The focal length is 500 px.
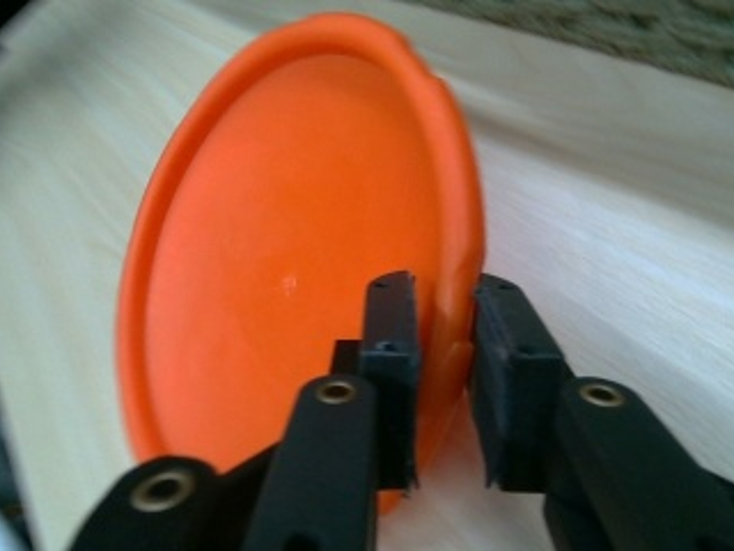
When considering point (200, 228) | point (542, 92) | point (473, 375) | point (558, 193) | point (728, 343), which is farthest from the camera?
point (200, 228)

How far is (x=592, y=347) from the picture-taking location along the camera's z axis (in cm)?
12.4

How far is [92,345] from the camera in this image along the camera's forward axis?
0.216 meters

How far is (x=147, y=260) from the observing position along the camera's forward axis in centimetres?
20.5

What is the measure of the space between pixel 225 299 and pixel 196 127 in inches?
3.13

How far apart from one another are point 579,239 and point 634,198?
19mm

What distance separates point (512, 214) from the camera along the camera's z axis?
0.499ft

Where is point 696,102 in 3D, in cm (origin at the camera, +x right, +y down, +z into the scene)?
(9.6, -5.1, 14.1)

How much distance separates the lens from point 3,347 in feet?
0.808

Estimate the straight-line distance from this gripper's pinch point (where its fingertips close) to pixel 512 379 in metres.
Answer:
0.043

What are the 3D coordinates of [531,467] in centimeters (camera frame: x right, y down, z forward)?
(2.4, 2.8, 7.3)

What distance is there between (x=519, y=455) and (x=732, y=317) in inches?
3.01

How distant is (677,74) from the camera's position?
5.81 inches

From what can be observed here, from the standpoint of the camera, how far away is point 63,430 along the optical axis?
19.9 centimetres

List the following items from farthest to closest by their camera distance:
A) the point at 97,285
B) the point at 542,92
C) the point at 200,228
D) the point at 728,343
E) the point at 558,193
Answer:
the point at 97,285 → the point at 200,228 → the point at 542,92 → the point at 558,193 → the point at 728,343

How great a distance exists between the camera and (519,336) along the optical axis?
7.5 centimetres

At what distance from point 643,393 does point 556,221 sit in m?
0.054

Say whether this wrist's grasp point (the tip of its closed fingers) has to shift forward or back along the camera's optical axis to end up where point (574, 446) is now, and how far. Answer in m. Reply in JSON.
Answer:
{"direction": "back", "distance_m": 0.052}

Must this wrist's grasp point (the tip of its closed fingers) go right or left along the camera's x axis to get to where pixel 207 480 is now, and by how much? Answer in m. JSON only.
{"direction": "left", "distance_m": 0.032}

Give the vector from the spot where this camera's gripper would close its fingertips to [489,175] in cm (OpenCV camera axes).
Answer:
(2.7, -4.0, 5.1)

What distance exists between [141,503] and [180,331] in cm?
13.7

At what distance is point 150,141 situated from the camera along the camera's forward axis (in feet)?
0.916

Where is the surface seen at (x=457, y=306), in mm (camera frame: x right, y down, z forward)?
(17, 6, 92)

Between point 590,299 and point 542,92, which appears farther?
point 542,92

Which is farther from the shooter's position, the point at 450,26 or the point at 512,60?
the point at 450,26

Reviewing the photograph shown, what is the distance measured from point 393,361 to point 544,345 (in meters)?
0.022

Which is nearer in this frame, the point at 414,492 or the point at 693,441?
the point at 693,441
